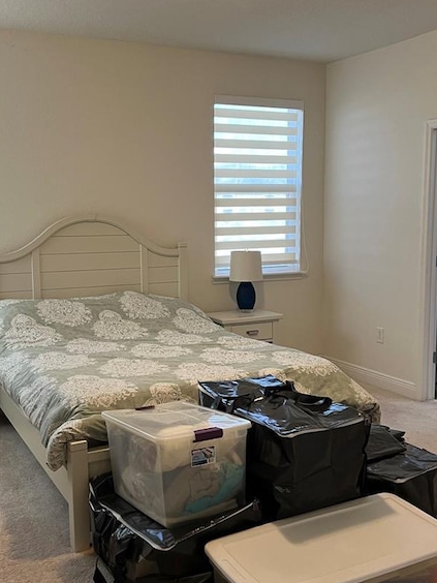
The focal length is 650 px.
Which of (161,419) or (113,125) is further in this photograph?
(113,125)

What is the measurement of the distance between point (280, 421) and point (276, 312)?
10.5ft

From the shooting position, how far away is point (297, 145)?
18.0ft

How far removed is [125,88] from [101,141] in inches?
16.7

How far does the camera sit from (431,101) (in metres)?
4.48

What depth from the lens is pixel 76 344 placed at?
3.81 m

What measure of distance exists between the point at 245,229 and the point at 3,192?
1.93 meters

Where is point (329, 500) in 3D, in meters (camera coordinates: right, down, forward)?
(0.38, 0.73, 2.27)

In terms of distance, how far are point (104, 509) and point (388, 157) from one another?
351cm

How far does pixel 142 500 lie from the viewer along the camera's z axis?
229cm

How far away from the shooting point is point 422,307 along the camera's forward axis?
15.4 feet

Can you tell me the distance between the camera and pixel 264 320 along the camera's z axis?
4.95 metres

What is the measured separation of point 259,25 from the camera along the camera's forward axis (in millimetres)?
4274

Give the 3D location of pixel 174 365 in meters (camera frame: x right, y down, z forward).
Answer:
(-0.23, 0.38, 3.33)

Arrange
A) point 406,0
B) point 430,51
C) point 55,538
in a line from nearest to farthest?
point 55,538 → point 406,0 → point 430,51

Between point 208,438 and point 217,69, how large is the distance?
3.62 meters

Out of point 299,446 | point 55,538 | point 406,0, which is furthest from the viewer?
point 406,0

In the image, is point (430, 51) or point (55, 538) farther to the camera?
point (430, 51)

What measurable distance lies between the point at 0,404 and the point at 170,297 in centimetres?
147

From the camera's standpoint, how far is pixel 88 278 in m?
4.62

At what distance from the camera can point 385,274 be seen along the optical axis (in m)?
5.01

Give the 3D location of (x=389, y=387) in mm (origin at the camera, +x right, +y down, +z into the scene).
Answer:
(1313, 733, 5001)

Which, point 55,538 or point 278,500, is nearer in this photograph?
point 278,500
